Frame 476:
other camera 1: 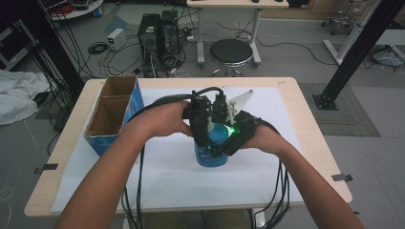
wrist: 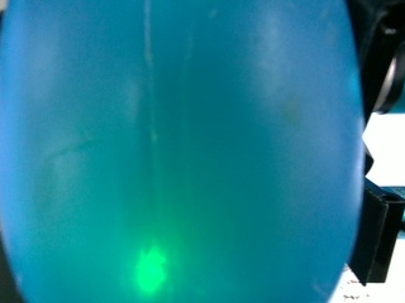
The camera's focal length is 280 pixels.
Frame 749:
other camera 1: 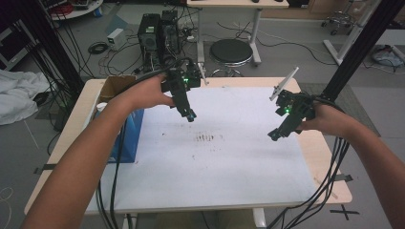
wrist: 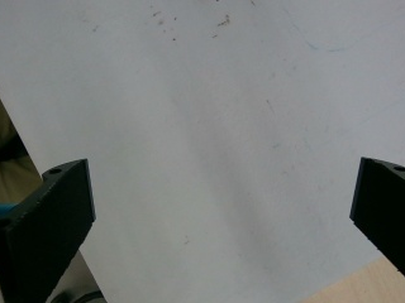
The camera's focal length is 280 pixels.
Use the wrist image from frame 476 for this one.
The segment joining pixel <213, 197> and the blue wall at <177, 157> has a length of 1.0cm.
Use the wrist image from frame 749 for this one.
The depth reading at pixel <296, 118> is 27.5cm.
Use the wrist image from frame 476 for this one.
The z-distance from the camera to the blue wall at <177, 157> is 5.2cm.
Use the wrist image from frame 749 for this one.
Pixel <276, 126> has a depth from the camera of 27.5cm.
